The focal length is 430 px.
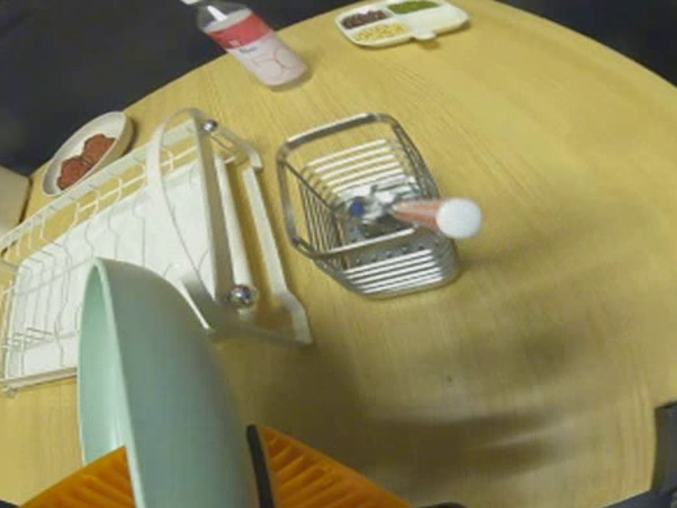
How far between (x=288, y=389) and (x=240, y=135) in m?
0.307

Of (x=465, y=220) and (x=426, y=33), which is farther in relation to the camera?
(x=426, y=33)

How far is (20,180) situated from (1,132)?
14.0 centimetres

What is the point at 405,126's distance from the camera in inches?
14.11

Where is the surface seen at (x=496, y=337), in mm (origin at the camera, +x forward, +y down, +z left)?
(252, 55, -102)

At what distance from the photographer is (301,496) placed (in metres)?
0.089

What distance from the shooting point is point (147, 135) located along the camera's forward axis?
531 millimetres

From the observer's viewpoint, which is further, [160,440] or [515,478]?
[515,478]

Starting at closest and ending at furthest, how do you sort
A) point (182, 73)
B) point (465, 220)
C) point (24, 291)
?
point (465, 220) < point (24, 291) < point (182, 73)

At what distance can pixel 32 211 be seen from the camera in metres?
0.579

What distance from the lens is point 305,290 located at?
0.315m

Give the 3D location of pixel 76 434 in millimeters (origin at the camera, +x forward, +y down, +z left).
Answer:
(326, 205, 245)

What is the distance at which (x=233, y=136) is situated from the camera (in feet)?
1.268

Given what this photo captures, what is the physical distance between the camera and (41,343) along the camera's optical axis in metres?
0.401

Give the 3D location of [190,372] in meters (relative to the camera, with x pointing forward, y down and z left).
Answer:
(0.097, 0.033, 0.035)

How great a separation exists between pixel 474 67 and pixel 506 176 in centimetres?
14.7

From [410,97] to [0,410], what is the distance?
63.7cm

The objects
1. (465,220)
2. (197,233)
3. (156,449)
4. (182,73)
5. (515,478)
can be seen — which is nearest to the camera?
(156,449)

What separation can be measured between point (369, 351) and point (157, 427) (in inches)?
8.23

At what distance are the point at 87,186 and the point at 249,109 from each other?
21.0 centimetres

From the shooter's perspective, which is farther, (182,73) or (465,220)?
(182,73)

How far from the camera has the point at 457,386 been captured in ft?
0.807

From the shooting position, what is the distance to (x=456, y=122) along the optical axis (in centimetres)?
33.9
